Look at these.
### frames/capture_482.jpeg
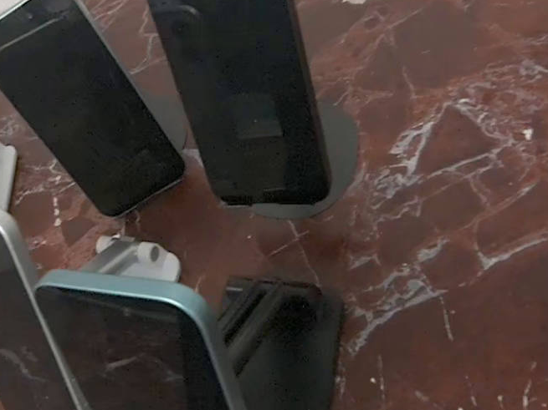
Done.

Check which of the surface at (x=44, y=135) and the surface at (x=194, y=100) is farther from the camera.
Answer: The surface at (x=44, y=135).
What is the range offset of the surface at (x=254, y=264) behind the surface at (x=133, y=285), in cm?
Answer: 16.7 cm.
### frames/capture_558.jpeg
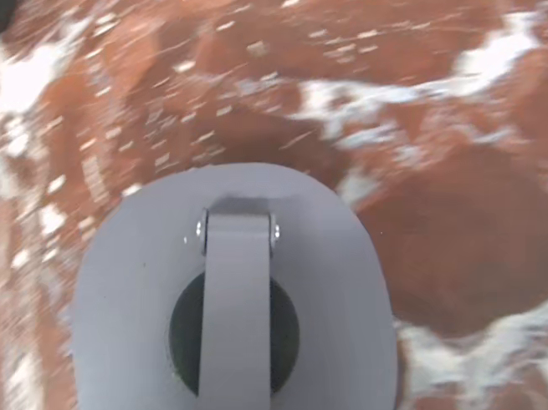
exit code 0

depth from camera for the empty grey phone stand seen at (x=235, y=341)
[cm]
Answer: 12.4 cm.
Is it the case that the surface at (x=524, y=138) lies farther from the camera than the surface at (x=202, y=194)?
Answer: Yes.
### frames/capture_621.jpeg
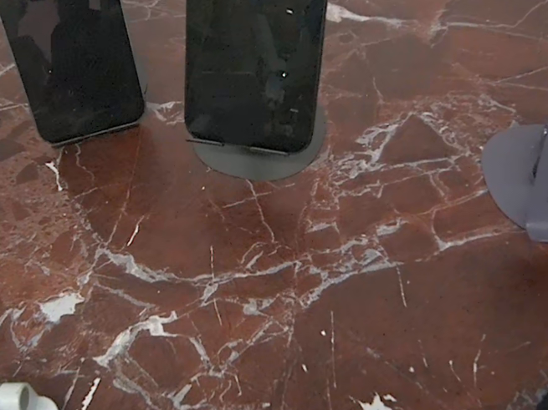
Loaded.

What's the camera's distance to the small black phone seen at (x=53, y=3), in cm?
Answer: 31.1 cm.
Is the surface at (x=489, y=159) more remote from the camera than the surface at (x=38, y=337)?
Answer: Yes.
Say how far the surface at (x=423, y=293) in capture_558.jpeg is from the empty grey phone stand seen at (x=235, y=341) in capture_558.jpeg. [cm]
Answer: 8.6 cm.
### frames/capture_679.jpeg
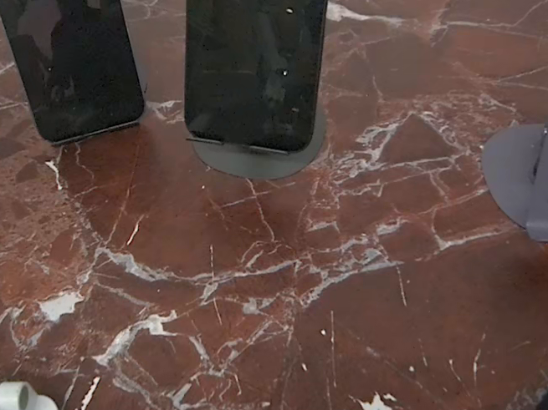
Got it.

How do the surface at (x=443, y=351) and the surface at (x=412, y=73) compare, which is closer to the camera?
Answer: The surface at (x=443, y=351).
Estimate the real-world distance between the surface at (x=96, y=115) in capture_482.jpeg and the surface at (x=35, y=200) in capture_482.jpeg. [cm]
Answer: 13.0 cm.
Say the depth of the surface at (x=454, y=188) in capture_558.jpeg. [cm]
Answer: 19.5 cm.
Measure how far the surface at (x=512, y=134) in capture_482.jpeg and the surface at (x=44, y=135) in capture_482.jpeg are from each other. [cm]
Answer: 27.8 cm.
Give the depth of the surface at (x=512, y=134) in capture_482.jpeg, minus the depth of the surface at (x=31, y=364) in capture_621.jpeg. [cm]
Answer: 6.1 cm.
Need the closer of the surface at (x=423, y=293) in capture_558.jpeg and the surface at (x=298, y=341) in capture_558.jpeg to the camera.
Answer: The surface at (x=298, y=341) in capture_558.jpeg.
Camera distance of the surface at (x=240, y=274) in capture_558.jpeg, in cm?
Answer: 13.3 cm.
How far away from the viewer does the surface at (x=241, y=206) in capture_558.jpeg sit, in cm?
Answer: 15.1 cm.
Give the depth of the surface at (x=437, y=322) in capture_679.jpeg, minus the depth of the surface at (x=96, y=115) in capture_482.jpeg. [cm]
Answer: -7.3 cm.
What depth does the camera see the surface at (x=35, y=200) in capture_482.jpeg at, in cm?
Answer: 43.9 cm.
